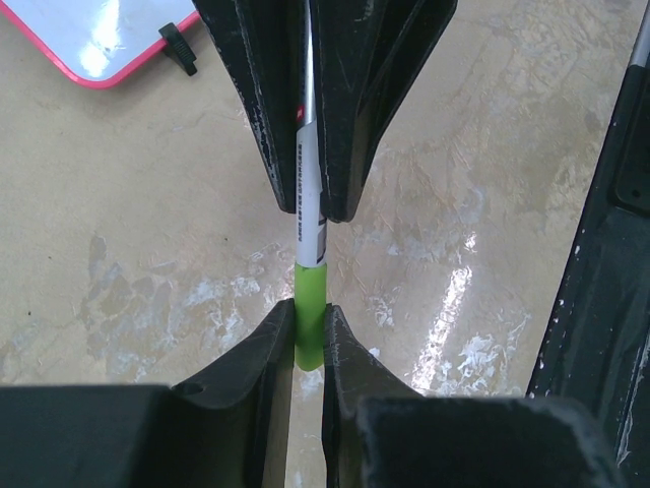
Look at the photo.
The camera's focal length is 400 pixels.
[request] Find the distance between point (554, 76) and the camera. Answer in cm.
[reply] 33.3 centimetres.
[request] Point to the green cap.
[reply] (310, 315)
